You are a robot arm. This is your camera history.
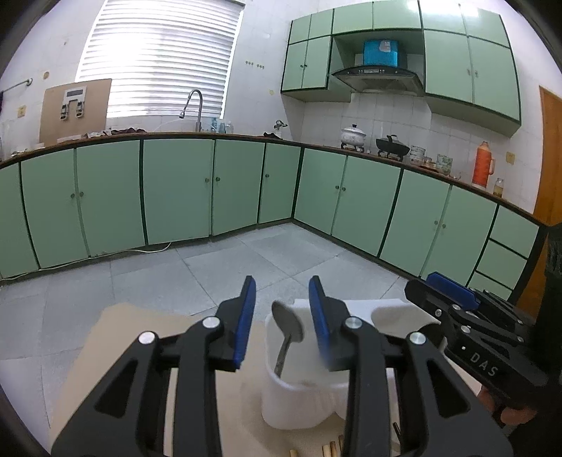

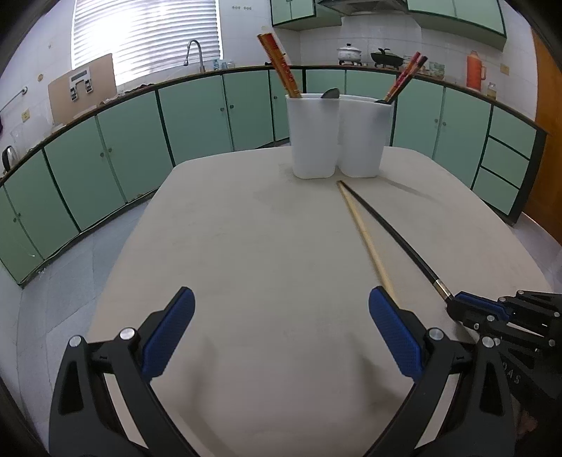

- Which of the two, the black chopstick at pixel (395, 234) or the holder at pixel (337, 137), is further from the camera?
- The holder.
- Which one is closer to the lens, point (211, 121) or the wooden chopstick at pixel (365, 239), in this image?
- The wooden chopstick at pixel (365, 239).
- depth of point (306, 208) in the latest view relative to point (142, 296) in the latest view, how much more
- 0.089 meters.
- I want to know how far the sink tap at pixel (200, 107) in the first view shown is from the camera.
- 1.454 meters.
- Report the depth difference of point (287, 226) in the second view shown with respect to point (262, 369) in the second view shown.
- 0.111 meters.
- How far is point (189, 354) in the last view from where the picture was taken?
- 0.129 meters.
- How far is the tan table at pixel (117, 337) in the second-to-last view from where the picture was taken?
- 0.194 meters.
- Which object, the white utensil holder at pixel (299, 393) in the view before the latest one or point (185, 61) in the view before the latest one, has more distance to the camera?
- Point (185, 61) in the view before the latest one.
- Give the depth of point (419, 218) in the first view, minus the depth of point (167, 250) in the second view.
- 1.020 meters.
